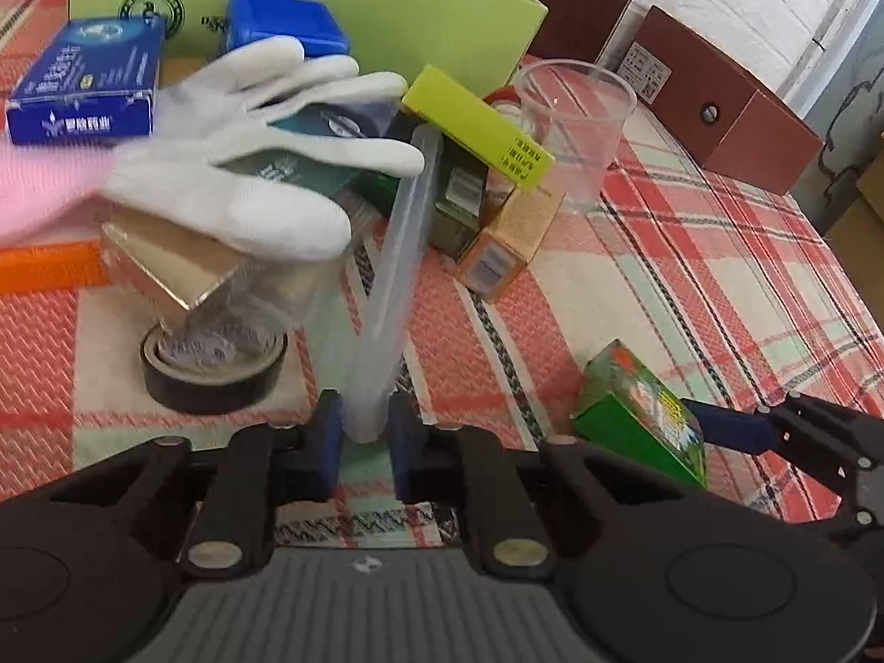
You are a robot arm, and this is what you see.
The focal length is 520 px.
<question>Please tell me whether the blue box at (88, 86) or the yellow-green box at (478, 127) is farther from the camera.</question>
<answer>the yellow-green box</answer>
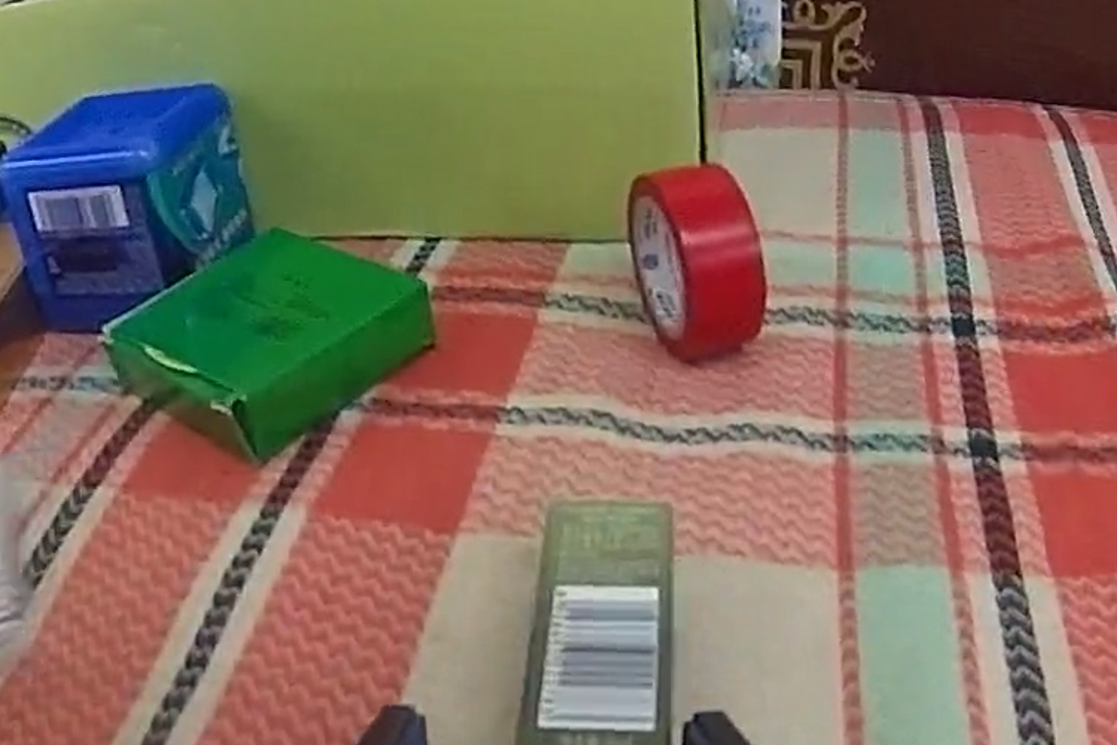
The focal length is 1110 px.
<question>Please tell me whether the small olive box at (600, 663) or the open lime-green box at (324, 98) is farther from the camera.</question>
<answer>the open lime-green box</answer>
